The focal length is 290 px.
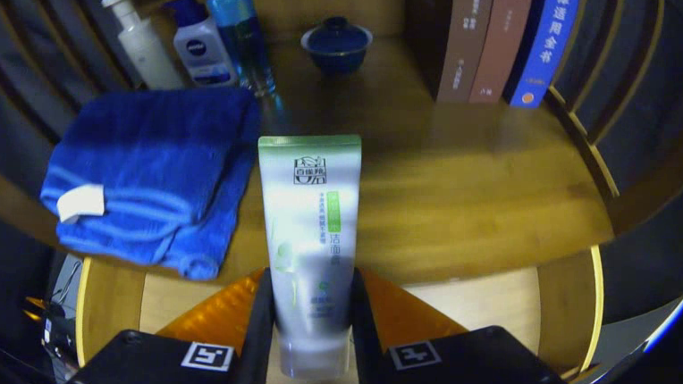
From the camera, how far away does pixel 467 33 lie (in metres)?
0.189

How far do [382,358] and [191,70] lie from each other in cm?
34.3

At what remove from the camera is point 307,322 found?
122 millimetres

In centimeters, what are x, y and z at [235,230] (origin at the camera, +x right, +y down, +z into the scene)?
(-8.0, 3.6, 21.3)

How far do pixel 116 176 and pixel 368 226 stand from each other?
19.5cm

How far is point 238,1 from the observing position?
0.179 m

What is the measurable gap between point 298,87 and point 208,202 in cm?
18.4

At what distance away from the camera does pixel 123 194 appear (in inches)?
6.60

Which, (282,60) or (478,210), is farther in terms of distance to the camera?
(282,60)

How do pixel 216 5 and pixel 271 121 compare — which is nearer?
pixel 216 5

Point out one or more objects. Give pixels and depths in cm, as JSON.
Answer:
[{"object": "folded blue towel", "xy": [155, 172], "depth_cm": 17.0}, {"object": "blue cap", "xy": [188, 10], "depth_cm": 20.1}, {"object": "white pump bottle", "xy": [139, 38], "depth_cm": 20.0}, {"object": "small blue lidded bowl", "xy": [336, 45], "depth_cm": 25.1}, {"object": "wooden countertop", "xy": [467, 181], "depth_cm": 22.3}, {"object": "blue bottle", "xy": [242, 34], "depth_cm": 21.0}]

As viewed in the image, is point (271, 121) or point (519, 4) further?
point (271, 121)

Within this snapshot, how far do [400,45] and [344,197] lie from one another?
12.43 inches

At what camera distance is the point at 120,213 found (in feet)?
0.557

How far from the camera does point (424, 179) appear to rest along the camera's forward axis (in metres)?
0.227

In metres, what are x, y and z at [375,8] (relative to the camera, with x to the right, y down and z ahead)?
(0.050, -0.264, 0.301)

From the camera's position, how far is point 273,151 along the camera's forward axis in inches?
3.91

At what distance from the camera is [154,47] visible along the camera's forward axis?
0.219 meters
